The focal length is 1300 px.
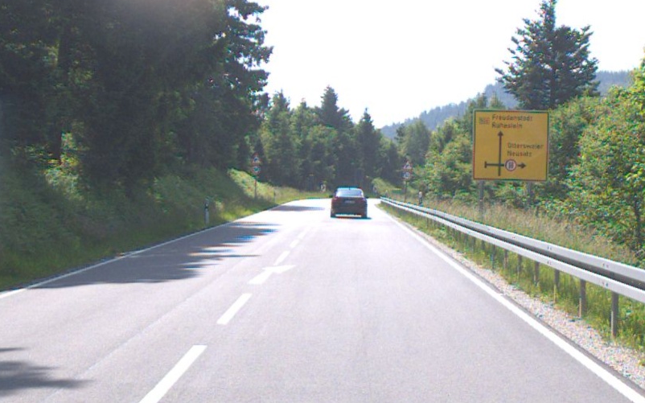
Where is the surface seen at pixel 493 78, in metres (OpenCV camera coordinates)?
(9.73, -6.69, 73.55)

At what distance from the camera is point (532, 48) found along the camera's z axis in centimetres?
7145

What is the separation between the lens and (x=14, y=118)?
36.3 m

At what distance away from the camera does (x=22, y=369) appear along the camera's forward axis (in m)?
11.0

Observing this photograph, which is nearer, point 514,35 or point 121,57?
point 121,57

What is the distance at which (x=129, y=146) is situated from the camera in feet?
162

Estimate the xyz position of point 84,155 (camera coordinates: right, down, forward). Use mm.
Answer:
(-8378, -1561, 46318)

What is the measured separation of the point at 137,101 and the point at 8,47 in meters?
6.07

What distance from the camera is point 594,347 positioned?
12.5 meters

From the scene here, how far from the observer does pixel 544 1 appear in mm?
73116

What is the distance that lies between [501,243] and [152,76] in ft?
86.7

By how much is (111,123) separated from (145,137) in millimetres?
4941

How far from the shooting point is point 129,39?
44.4 metres

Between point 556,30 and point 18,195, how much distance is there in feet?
151

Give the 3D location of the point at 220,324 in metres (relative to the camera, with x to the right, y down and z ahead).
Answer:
(-1.11, 1.29, 14.30)

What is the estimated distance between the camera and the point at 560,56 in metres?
70.9

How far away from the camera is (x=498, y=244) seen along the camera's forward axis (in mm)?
26117

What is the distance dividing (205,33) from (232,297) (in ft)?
112

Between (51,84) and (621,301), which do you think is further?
(51,84)

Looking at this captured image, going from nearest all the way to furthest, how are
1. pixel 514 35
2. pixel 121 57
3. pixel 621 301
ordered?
1. pixel 621 301
2. pixel 121 57
3. pixel 514 35

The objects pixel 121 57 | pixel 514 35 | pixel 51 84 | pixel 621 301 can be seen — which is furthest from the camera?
pixel 514 35

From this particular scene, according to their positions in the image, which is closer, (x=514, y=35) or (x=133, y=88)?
(x=133, y=88)

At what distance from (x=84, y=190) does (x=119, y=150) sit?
367 centimetres
